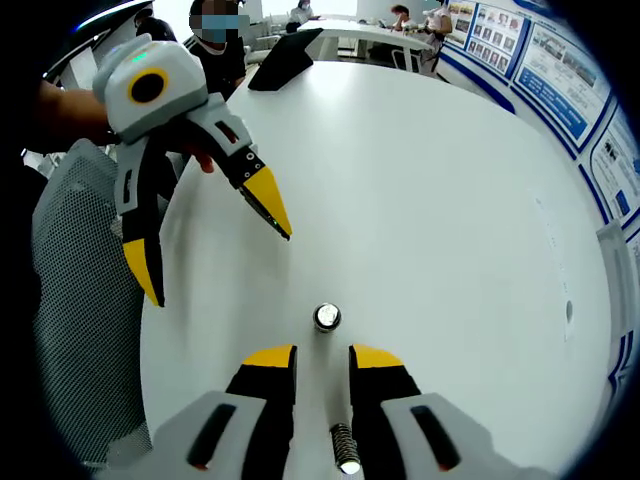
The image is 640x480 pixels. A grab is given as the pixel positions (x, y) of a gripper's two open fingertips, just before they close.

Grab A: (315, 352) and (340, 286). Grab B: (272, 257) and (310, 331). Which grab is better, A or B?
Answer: A

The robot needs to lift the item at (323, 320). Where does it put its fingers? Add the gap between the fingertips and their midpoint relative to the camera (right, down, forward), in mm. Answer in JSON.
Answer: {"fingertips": [[300, 309], [351, 329]], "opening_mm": 41, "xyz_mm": [2, 54, 151]}

